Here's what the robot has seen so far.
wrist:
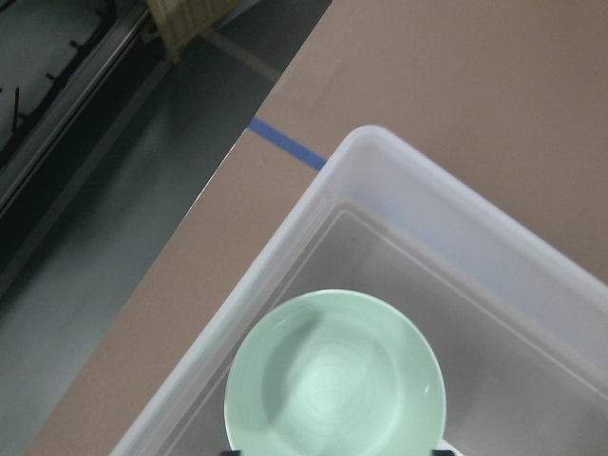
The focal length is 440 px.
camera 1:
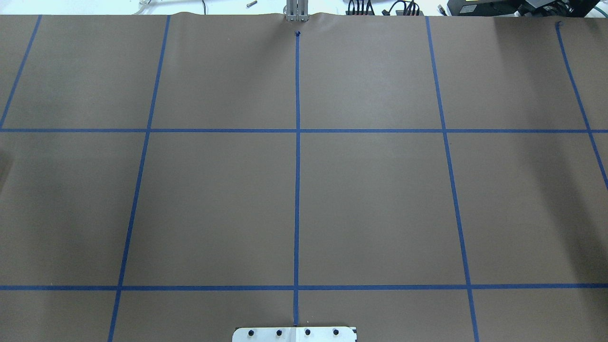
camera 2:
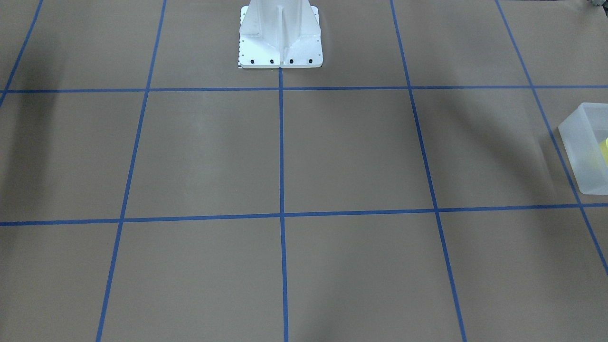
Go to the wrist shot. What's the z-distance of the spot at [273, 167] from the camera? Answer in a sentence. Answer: The depth at the spot at [273, 167] is 327mm.
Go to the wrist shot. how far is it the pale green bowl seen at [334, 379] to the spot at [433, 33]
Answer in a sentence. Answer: The distance of the pale green bowl seen at [334, 379] from the spot at [433, 33] is about 279mm.
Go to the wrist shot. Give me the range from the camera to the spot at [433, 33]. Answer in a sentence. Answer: The camera sees the spot at [433, 33] at a depth of 357mm.
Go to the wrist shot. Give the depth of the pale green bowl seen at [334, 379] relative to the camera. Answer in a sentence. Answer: The z-distance from the camera to the pale green bowl seen at [334, 379] is 295mm.
